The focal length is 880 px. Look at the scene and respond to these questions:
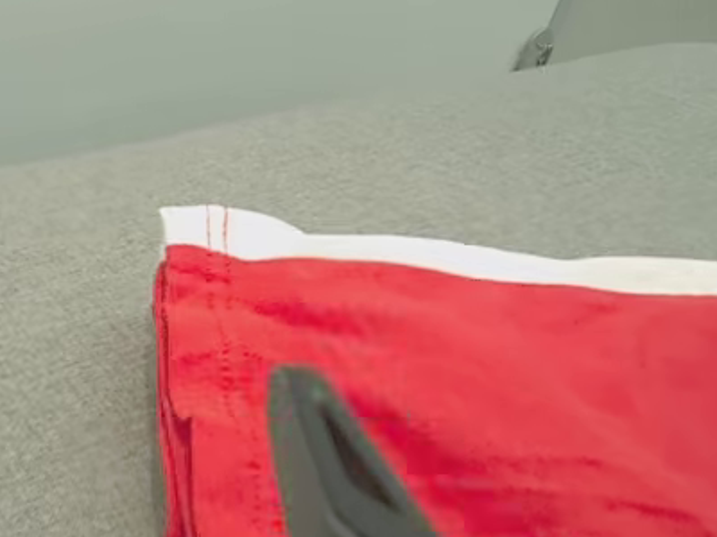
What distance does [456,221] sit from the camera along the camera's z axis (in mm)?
334

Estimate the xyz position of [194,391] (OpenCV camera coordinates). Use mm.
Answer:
(-33, 25, 181)

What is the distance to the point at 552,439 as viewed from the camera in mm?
188

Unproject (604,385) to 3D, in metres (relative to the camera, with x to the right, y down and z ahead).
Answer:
(0.052, 0.026, 0.217)

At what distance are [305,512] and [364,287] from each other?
0.430 ft

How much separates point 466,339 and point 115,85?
507mm

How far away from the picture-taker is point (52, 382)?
20.7 centimetres

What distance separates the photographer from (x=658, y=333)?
24.4 cm

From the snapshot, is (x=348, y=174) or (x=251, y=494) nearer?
(x=251, y=494)

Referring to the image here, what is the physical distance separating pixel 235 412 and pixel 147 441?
3.4 cm

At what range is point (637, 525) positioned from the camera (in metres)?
0.177

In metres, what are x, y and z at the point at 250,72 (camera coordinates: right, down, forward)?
(-0.086, -0.159, 0.732)

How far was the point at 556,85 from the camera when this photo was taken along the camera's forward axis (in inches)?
19.87

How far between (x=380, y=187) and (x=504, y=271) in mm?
110

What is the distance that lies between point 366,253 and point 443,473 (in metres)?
0.067

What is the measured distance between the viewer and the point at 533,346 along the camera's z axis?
0.220 metres

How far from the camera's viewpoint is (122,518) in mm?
179

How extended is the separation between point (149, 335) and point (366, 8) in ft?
1.943

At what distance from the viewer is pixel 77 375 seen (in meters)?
0.211
